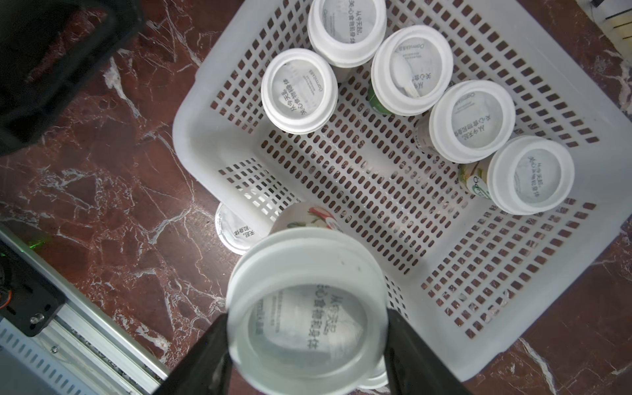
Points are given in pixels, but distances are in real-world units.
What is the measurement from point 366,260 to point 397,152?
0.229 metres

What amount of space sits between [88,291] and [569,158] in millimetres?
589

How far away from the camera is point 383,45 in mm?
201

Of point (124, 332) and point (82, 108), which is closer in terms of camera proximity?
point (82, 108)

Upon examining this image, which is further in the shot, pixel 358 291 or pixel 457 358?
pixel 457 358

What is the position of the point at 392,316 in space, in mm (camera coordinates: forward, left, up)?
(88, -33, -46)

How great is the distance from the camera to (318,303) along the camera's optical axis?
0.303ft

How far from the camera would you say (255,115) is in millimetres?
258

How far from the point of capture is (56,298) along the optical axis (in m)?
0.308

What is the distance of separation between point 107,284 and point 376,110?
430mm

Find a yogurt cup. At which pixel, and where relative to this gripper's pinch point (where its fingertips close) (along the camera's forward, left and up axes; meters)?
(307,329), offset (-0.001, 0.002, -0.003)

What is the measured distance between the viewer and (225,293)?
31.3 centimetres

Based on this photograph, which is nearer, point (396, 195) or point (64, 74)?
point (64, 74)

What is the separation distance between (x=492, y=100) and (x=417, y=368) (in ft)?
0.754

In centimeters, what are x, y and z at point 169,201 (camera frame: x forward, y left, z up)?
(30.2, 19.2, -1.0)

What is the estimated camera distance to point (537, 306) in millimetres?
198

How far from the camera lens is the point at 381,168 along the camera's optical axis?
0.287 m

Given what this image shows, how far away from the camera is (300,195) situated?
0.289 meters
